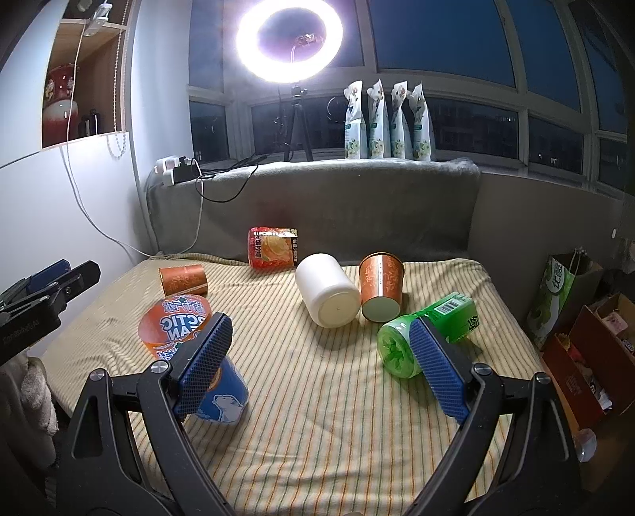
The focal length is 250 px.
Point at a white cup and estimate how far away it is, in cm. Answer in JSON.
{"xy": [331, 298], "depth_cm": 29.4}
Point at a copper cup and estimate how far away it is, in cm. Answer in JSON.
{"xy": [177, 280], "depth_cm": 37.1}
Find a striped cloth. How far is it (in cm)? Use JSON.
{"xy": [331, 434], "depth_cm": 18.0}
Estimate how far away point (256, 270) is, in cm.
48.8
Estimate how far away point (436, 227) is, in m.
0.478
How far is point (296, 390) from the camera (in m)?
0.231
